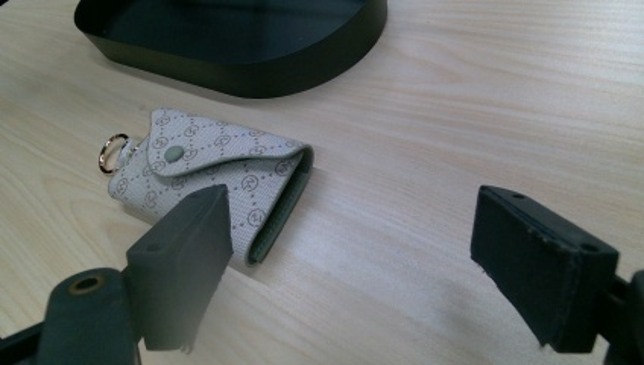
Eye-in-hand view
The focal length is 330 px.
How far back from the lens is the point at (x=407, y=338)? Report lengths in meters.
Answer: 0.127
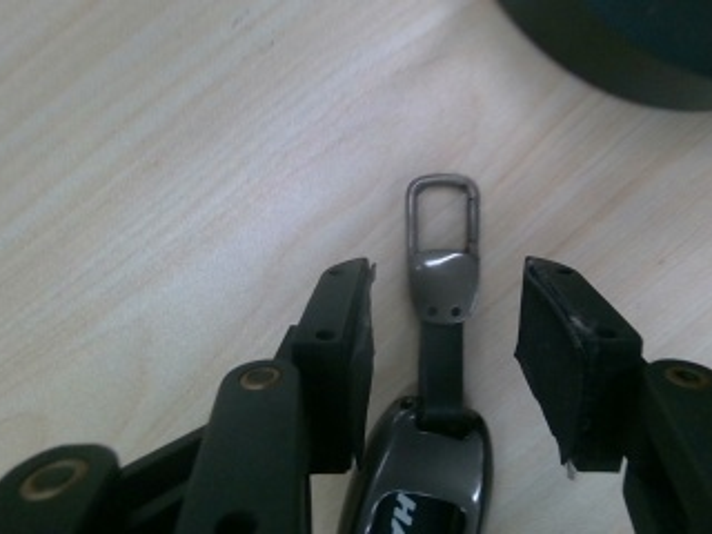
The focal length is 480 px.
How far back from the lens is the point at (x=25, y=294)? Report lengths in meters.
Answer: 0.149
